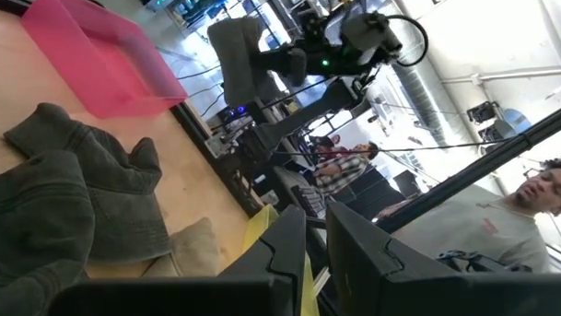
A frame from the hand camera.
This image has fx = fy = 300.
How far do you reckon the spot at (39, 40) is from the spot at (497, 97) (cm)? No need to be exact. Tell me briefly.
Answer: Roughly 438 centimeters in a straight line.
Depth reading at the spot at (37, 277) (cm)? No need to be exact. Tell me briefly.
Answer: Depth: 19 centimeters.
What is the depth value of the spot at (497, 97) (cm)? No need to be exact. Answer in a sentence.
Answer: The depth is 356 centimeters.
Answer this for the image: the spot at (285, 58) closer to the camera than the spot at (40, 118)?
Answer: no
Guess how far the spot at (365, 46) is from the lens. [cm] No need to be exact. Tell me briefly.
Answer: Approximately 46 centimeters.
Of the spot at (39, 40) and the spot at (149, 25), which one is farther from the camera? Answer in a sentence.
Answer: It's the spot at (149, 25).
